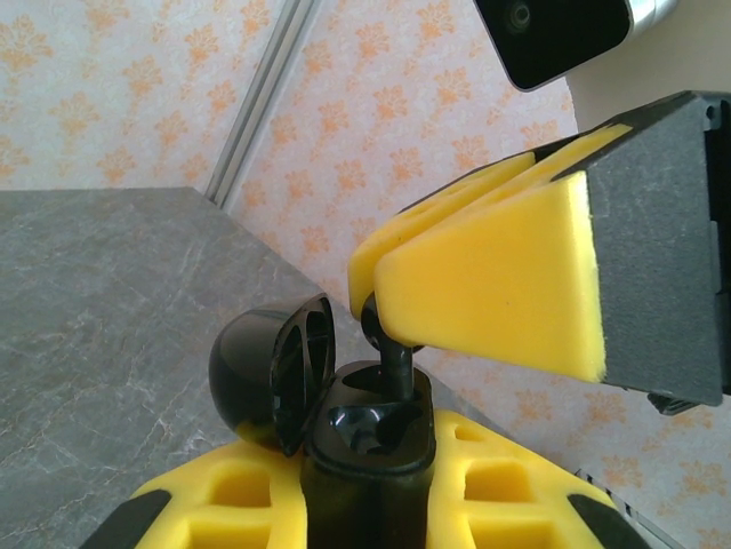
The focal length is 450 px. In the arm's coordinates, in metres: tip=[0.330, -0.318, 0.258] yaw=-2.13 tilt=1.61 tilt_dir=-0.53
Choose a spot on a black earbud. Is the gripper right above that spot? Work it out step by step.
Black earbud: pixel (396, 358)
Spot straight below the gripper: (365, 442)
Gap right in the image ≈ -0.004 m
Gap up in the image ≈ 0.001 m
Image right, in the arm's axes = (cos(yaw), sin(yaw)) = (cos(-2.13), sin(-2.13)) = (-0.531, -0.848)
Image up, in the arm's axes = (-sin(yaw), cos(yaw)) = (0.848, -0.531)
Move = gap right × image right + gap up × image up = -0.004 × (-0.531, -0.848) + 0.001 × (0.848, -0.531) = (0.003, 0.003) m
Goal = tip + move = (0.330, -0.318) + (0.003, 0.003) = (0.333, -0.315) m
Length of the move = √(0.003² + 0.003²) = 0.004 m
Lined up (within 0.02 m)? 0.004 < 0.02, so yes
